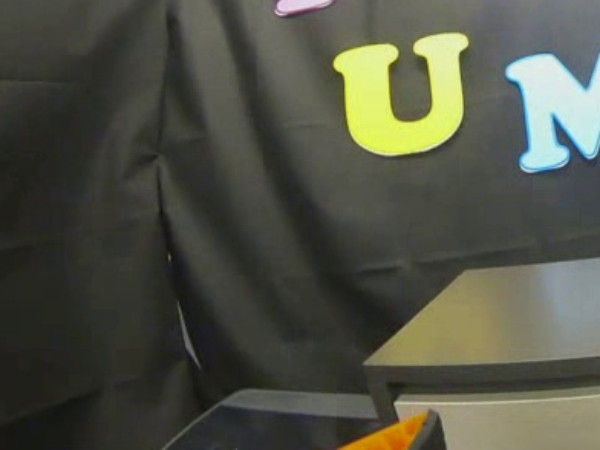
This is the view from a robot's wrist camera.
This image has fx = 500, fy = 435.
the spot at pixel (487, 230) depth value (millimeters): 1044
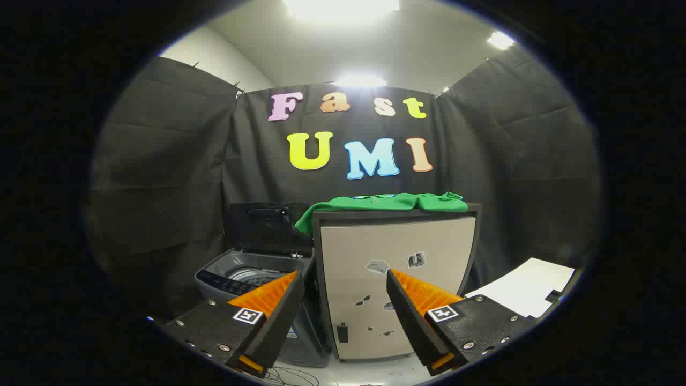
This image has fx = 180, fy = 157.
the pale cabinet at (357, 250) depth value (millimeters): 348
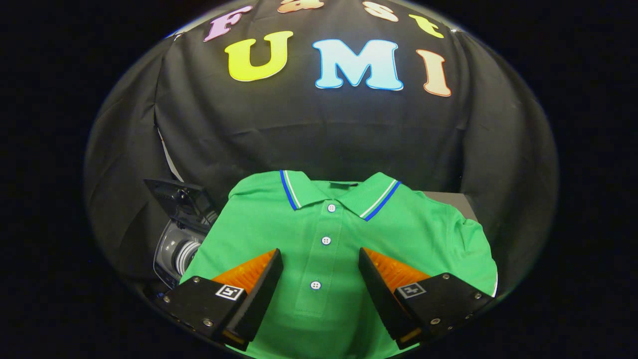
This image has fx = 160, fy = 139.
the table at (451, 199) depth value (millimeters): 219
